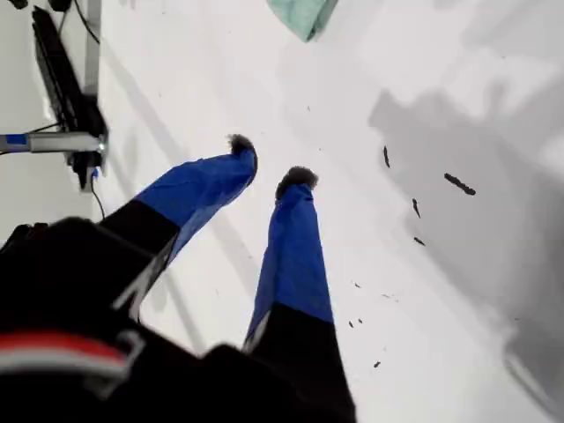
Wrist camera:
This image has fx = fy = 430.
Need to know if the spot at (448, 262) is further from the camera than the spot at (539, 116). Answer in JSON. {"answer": true}
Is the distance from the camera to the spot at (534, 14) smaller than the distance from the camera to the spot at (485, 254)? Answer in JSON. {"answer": true}
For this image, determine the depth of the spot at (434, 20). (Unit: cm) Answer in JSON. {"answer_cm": 16.0}
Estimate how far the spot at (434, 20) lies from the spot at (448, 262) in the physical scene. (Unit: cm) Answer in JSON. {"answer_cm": 9.0}
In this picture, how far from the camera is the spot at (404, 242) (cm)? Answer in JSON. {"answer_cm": 18.3}
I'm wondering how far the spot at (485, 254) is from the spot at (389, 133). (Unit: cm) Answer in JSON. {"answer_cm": 6.1}
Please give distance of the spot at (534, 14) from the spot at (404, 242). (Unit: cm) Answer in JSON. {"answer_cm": 9.2}
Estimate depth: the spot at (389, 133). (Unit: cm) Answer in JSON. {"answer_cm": 18.1}
